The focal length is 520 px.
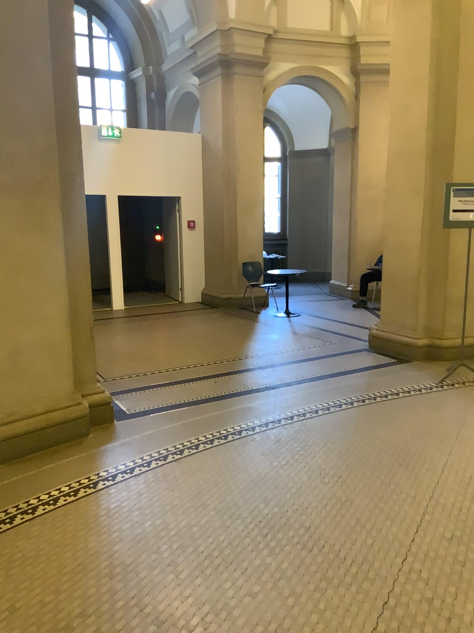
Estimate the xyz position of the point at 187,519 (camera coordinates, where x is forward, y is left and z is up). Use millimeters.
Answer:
(2691, 248, -1074)

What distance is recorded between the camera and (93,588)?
2.19m

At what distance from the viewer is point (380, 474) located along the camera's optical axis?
10.2 ft

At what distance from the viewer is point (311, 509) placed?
2.77m

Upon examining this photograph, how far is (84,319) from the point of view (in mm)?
3871

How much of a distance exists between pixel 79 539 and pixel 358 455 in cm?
177

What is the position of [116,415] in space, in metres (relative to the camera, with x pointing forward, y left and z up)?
(4.10, 0.94, -0.83)

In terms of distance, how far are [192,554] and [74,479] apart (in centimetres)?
103

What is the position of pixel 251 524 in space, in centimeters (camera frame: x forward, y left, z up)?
(264, -8, -108)

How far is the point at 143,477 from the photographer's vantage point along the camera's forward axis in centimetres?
313

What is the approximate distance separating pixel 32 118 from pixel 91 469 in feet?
7.34

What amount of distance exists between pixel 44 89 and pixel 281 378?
3080 mm

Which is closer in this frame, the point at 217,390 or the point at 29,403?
the point at 29,403

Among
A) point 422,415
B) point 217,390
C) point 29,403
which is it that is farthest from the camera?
point 217,390

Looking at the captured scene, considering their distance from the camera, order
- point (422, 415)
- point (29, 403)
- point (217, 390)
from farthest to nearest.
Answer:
point (217, 390) → point (422, 415) → point (29, 403)

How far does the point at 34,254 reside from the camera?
11.4 ft

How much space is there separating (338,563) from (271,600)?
380 mm

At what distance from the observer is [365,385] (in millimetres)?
4703

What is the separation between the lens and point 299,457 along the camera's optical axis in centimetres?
338

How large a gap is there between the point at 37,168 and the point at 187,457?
211 cm

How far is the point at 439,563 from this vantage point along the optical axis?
2320 millimetres
